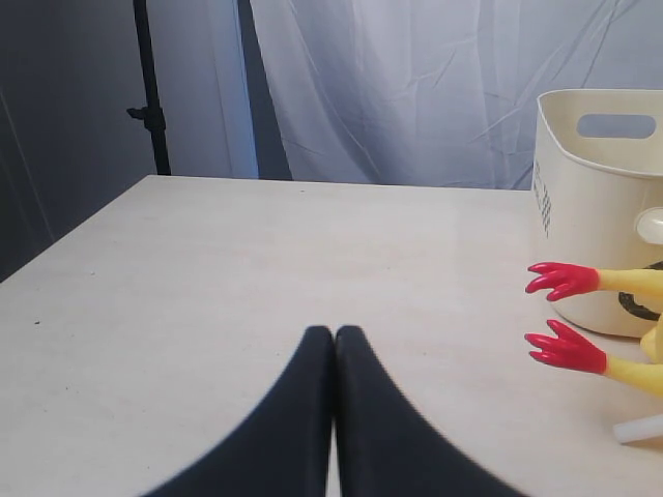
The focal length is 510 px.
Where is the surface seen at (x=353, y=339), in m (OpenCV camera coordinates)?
(0.005, 0.024, 0.108)

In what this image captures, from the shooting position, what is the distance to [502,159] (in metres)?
0.806

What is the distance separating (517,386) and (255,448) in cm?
34.4

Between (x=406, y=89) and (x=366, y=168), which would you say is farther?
(x=366, y=168)

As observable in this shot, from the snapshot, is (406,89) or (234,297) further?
(406,89)

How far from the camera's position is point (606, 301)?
38.8 centimetres

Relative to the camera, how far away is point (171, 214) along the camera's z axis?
0.638 meters

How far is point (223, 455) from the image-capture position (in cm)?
6.7

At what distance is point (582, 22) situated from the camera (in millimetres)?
689

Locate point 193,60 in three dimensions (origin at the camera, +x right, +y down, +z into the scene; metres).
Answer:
(-0.280, -0.337, 1.048)

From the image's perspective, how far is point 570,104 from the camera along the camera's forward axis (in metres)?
0.543

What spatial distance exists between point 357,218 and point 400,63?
0.320 metres

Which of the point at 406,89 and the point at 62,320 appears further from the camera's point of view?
the point at 406,89

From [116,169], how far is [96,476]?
1.070 metres

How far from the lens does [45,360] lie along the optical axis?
1.350 ft

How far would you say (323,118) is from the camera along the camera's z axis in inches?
36.84

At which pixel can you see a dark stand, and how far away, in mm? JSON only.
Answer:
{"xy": [150, 93], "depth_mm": 812}

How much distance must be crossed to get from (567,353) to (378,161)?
662 mm
